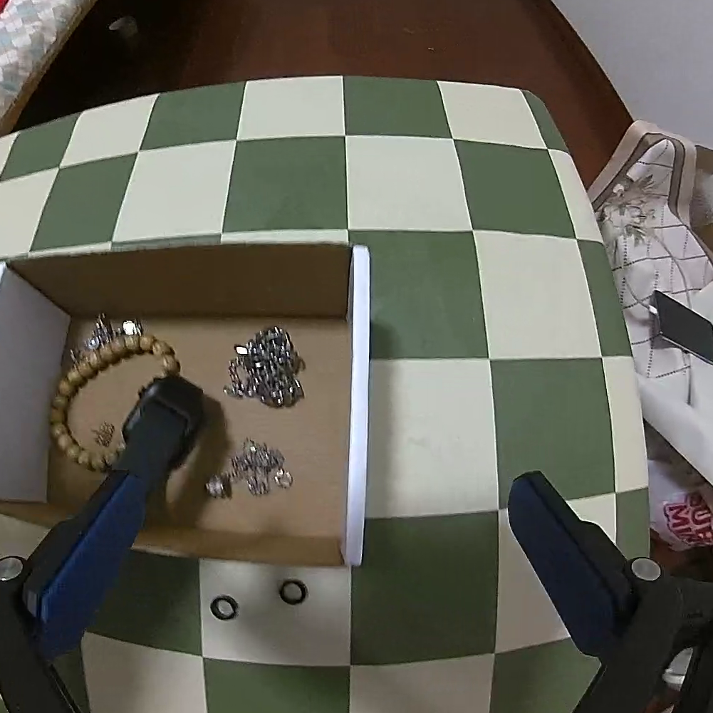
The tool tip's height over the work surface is 0.086 meters.
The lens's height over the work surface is 0.220 meters.
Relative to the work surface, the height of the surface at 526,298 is 0.000 meters.
